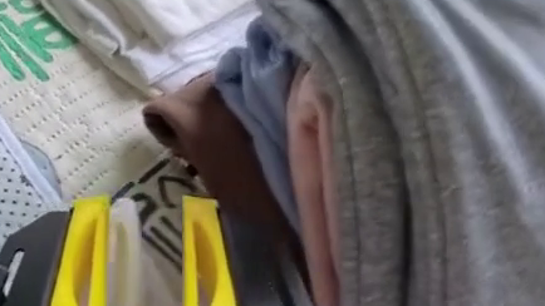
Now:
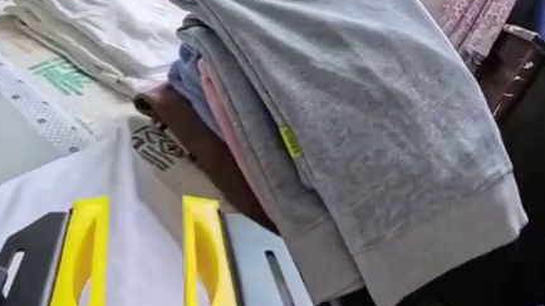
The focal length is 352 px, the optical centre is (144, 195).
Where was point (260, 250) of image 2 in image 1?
moved
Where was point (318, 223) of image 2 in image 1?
out of view
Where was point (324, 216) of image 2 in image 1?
out of view
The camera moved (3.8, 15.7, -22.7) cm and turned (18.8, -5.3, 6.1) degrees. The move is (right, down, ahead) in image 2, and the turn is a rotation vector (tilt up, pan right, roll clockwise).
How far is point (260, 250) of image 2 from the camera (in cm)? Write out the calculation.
Match in image 1: it moved, so can't triangulate
Depth by eye ~ 9.6 cm
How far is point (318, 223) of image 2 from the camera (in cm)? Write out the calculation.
Match in image 1: out of view, so can't triangulate
Depth by eye ~ 32.9 cm
